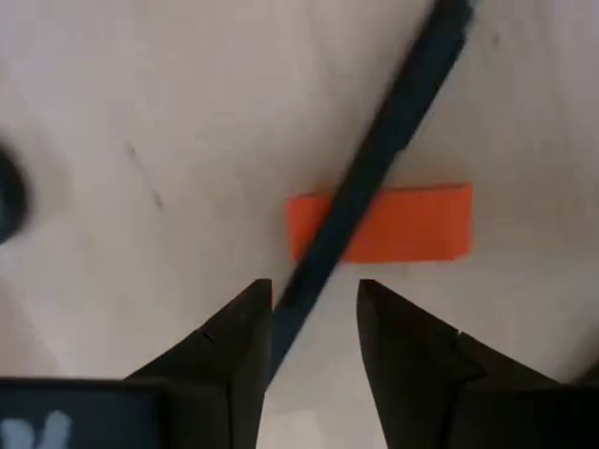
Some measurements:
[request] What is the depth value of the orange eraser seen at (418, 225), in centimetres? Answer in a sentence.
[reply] Seen from the camera, the orange eraser seen at (418, 225) lies at a depth of 11 centimetres.
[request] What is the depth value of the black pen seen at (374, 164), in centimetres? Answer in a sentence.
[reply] Seen from the camera, the black pen seen at (374, 164) lies at a depth of 11 centimetres.
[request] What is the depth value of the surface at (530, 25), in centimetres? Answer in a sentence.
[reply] Seen from the camera, the surface at (530, 25) lies at a depth of 10 centimetres.
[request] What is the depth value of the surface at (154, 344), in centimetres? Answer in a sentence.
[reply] Seen from the camera, the surface at (154, 344) lies at a depth of 14 centimetres.
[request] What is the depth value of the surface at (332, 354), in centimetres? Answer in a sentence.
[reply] Seen from the camera, the surface at (332, 354) lies at a depth of 13 centimetres.
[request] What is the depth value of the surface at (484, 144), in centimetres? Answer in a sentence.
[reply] Seen from the camera, the surface at (484, 144) lies at a depth of 11 centimetres.
